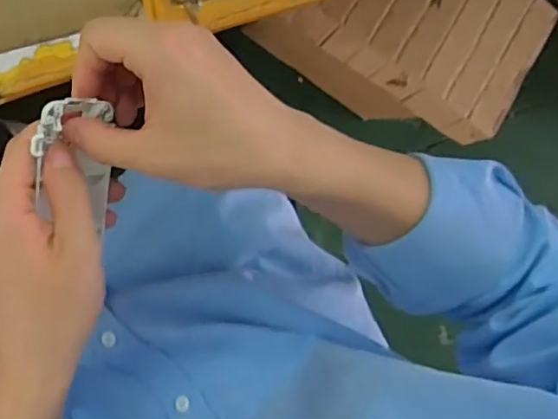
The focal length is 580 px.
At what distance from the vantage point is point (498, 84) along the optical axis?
1020mm

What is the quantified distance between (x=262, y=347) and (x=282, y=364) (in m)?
0.02

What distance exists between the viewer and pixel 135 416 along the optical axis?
17.71 inches

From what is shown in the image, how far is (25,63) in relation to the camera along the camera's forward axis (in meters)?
0.36

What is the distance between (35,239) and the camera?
0.906ft

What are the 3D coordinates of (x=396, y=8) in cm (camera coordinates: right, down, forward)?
(17.8, -32.4, 93.9)

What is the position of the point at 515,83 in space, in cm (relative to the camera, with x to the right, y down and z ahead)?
(36.6, -21.5, 102.6)

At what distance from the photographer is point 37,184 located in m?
0.29

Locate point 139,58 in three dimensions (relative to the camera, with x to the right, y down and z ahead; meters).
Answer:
(-0.067, -0.073, 0.263)

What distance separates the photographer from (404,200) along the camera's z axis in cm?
33.8

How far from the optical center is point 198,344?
0.46 meters

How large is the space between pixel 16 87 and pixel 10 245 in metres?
0.14

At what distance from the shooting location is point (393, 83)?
98.2cm

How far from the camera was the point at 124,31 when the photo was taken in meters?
0.26
